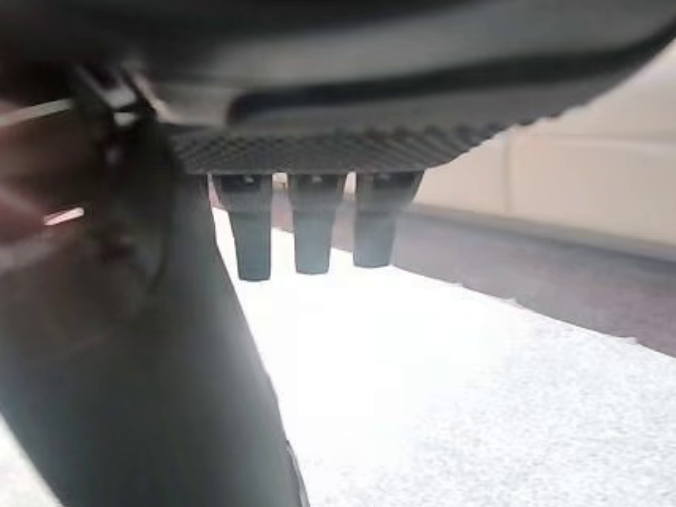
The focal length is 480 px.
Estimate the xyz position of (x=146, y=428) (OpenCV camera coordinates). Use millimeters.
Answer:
(-25, 23, 57)

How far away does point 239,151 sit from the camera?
6.6cm

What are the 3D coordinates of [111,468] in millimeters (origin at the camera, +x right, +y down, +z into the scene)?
(-30, 28, 57)

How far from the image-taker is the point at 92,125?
53 millimetres

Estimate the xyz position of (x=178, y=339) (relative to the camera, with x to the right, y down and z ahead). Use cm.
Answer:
(-2.0, 1.1, 5.8)

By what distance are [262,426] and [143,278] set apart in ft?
0.100

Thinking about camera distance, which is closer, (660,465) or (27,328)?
(27,328)

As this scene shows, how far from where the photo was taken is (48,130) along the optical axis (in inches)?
2.05

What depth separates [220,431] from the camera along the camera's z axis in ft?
0.207

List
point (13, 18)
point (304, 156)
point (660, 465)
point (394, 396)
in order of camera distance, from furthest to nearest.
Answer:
point (394, 396) → point (660, 465) → point (304, 156) → point (13, 18)

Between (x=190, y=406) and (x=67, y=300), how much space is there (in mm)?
21

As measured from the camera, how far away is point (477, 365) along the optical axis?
665 millimetres

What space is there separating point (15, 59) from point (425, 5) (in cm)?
4.1

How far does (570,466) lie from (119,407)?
1.801 ft

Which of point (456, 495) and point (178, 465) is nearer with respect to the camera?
point (178, 465)

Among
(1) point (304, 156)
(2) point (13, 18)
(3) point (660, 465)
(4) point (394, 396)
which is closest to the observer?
(2) point (13, 18)

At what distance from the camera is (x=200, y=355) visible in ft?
0.197

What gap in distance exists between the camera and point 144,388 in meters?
0.056

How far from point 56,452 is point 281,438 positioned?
0.114 ft

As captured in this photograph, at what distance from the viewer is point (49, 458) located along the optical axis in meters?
0.055

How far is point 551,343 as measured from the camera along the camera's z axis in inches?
26.28

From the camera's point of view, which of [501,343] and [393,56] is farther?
[501,343]
